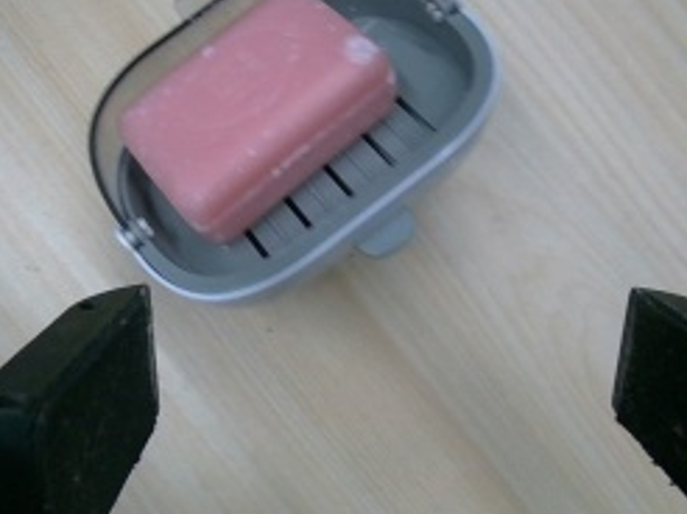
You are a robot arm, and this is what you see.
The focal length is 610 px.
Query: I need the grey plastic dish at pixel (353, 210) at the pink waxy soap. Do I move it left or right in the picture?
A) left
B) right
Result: A
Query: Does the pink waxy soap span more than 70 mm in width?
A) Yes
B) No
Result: B
